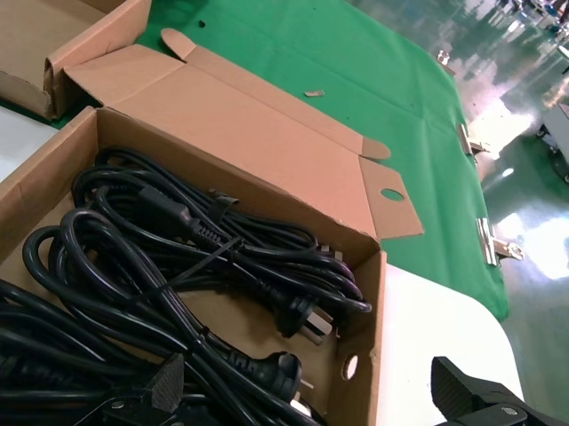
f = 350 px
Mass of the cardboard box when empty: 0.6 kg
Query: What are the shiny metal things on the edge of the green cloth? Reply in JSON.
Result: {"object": "clips"}
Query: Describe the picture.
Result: An open cardboard box of bundled black power cables sits on a table partly covered with a green cloth, with gripper jaws at the bottom edge and a shiny floor beyond.
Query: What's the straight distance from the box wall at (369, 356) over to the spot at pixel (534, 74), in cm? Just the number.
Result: 520.5
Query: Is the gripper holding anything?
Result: No, the gripper's jaws are open and hold nothing.
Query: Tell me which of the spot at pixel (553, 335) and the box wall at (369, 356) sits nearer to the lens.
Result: box wall at (369, 356)
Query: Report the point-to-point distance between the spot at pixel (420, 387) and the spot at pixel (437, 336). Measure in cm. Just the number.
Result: 5.6
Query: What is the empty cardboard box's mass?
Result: 0.6 kg
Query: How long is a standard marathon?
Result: About 42.2 km
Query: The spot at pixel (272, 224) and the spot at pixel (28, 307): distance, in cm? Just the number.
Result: 15.9
